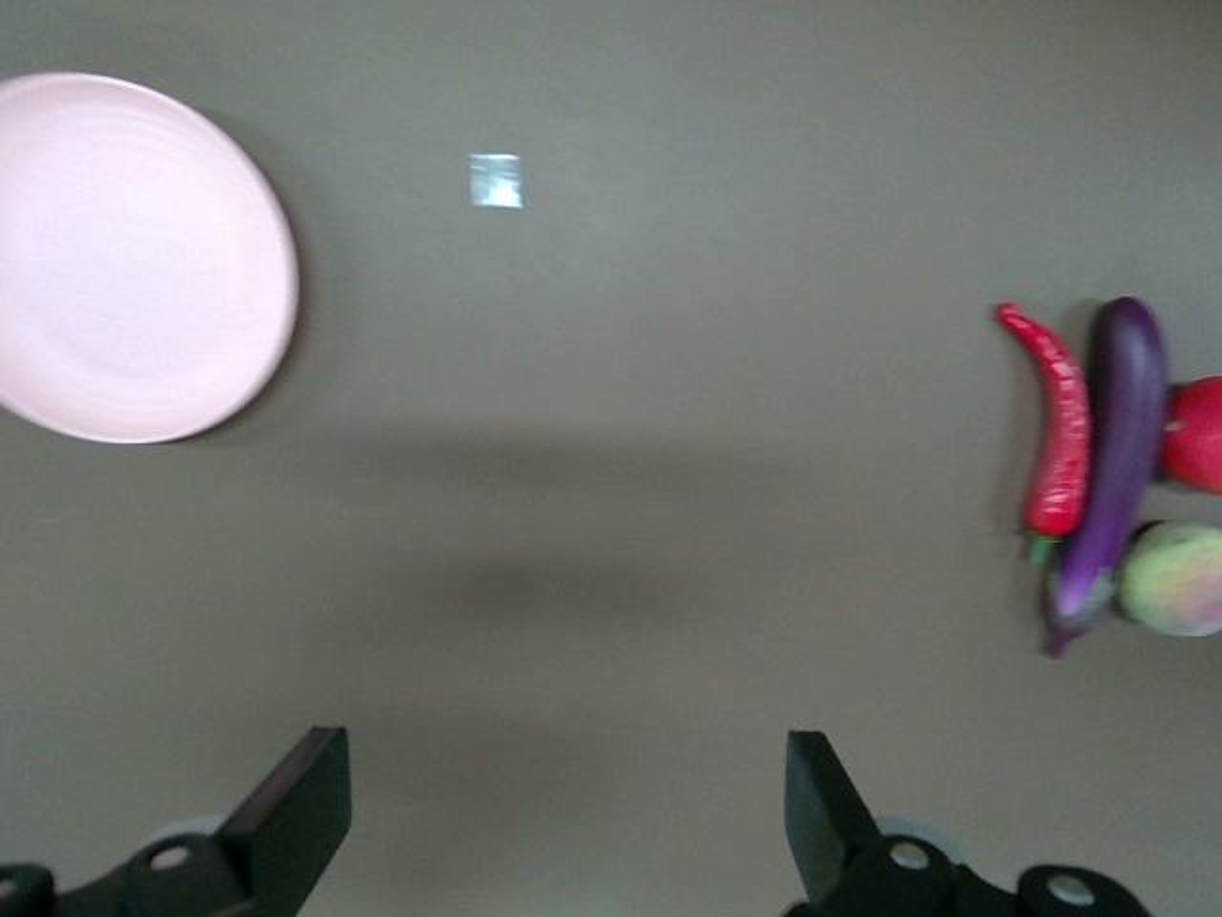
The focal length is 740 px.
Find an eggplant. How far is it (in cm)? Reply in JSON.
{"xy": [1127, 363], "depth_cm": 47.2}
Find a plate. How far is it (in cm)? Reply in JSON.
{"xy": [149, 258], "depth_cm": 43.0}
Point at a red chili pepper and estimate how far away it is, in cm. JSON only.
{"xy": [1058, 488], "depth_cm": 49.3}
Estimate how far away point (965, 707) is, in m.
0.54
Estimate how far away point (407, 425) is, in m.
0.47
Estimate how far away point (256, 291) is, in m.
0.43
